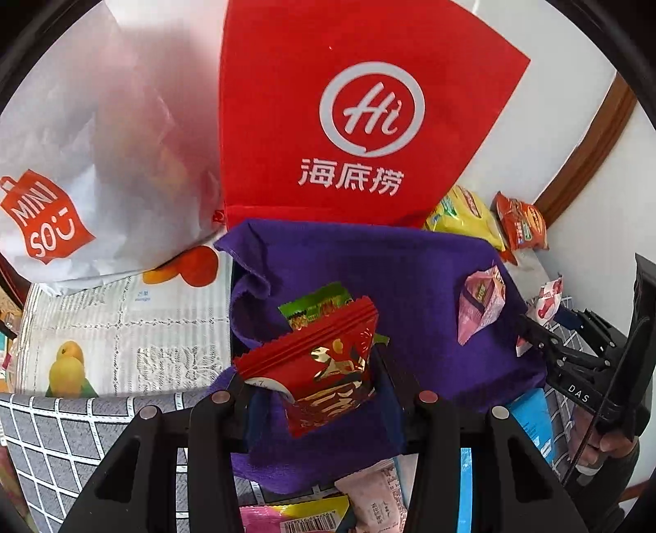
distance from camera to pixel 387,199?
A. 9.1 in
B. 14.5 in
A
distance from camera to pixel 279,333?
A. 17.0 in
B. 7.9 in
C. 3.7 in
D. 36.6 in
B
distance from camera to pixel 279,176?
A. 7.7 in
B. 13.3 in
A
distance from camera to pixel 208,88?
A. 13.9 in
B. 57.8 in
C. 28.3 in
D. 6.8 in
D
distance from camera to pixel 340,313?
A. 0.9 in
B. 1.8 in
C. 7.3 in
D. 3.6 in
D
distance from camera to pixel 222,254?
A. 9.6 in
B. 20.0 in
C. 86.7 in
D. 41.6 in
A
